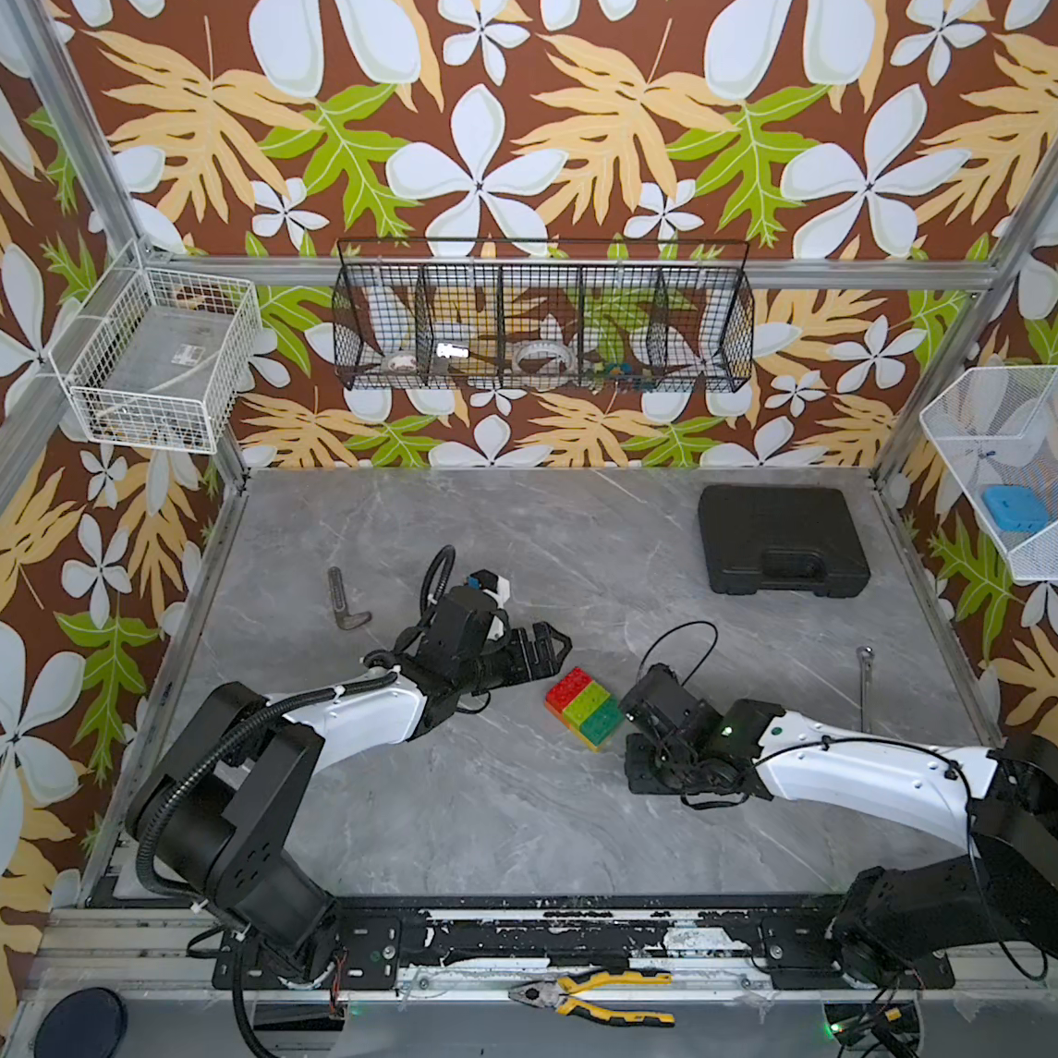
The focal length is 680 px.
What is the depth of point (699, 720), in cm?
67.8
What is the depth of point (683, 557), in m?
1.130
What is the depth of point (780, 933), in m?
0.771
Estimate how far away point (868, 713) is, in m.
0.944
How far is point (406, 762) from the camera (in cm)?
89.8
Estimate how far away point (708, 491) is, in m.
1.127
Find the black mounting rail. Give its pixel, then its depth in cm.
(756, 941), 77.0 cm
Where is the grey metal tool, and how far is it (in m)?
(346, 620), 1.026 m
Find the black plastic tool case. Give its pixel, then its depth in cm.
(816, 545), 104.8 cm
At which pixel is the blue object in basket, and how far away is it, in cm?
(1016, 508), 81.8 cm
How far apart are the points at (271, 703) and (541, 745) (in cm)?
47.8
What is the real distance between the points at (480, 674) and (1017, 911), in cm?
50.9
